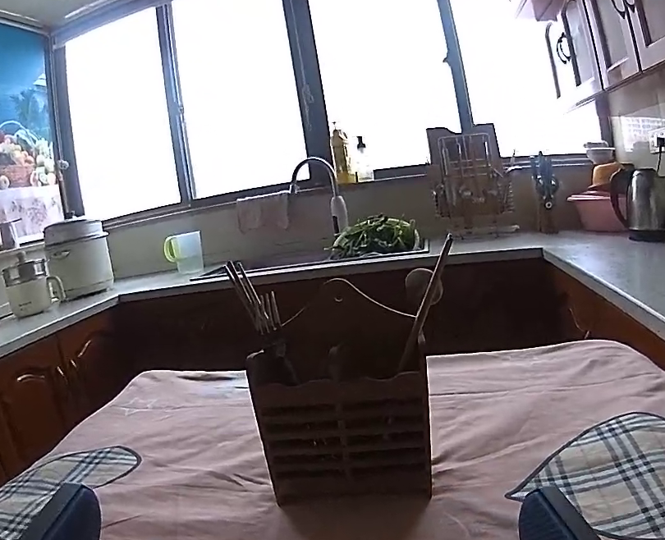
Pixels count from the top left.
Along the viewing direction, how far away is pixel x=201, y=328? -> It's roughly 1.65 m from the lens.
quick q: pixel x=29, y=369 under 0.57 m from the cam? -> no
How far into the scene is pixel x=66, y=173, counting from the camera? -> That's 2.42 m.
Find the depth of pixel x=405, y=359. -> The depth is 0.42 m.
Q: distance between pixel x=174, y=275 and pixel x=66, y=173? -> 1.05 m
